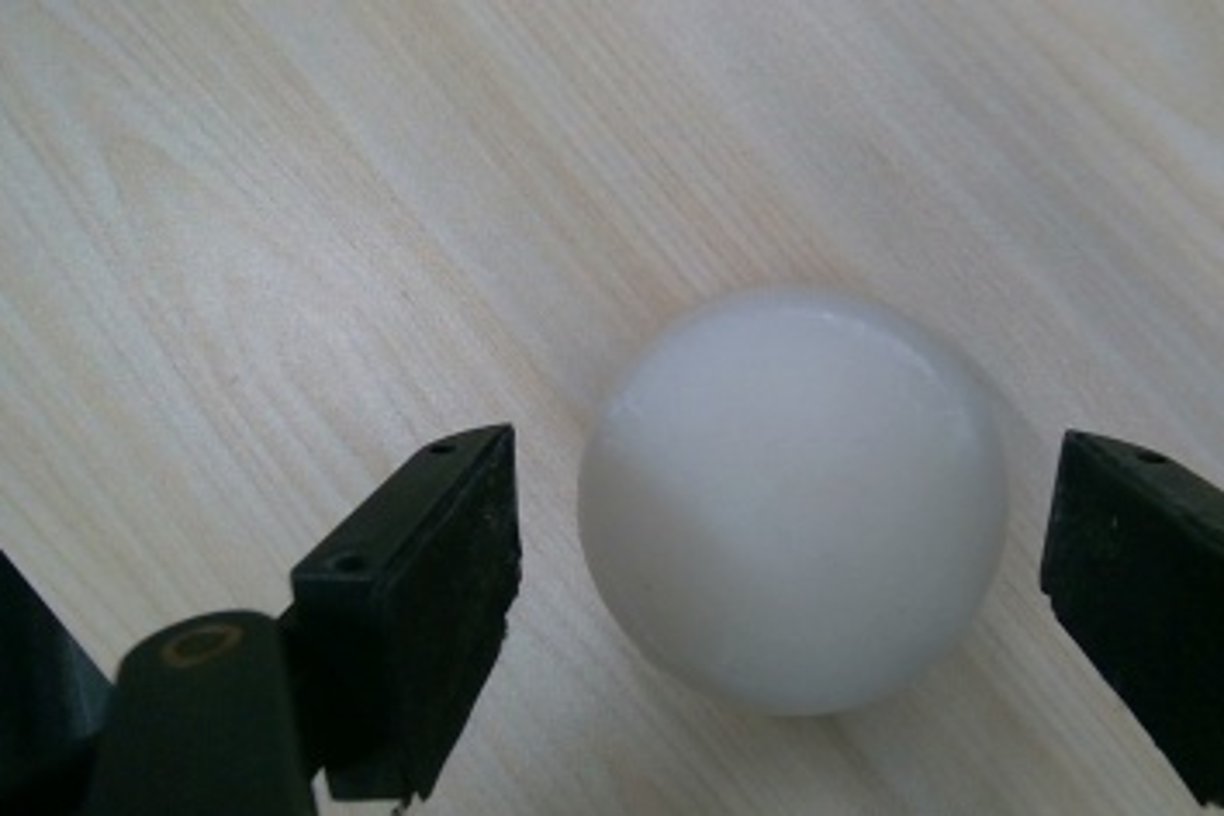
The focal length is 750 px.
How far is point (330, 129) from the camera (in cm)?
14.4
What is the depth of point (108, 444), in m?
0.146
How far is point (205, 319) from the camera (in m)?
0.145
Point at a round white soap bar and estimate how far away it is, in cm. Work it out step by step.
Position in the image: (793, 496)
Edges: (598, 420), (990, 576)
Span in pixels = sqrt((990 - 598)**2 + (576 - 420)**2) = 422 px
Actual span ~ 6.3 cm
Depth = focal length * actual span / span in pixels = 750 * 6.3 / 422 = 11.2 cm
